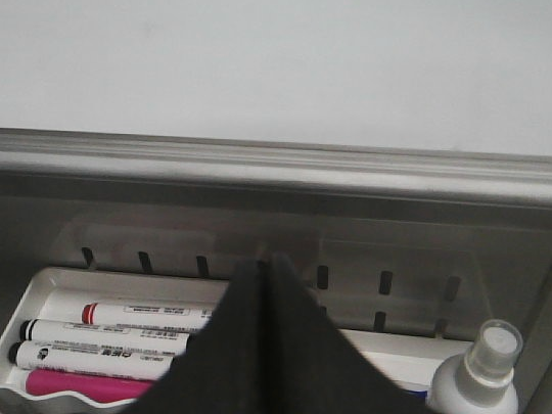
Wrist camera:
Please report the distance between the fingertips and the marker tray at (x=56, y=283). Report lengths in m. The gap is 0.279 meters.
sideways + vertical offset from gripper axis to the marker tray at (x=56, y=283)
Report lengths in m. Move 0.142 meters left and 0.133 meters down.
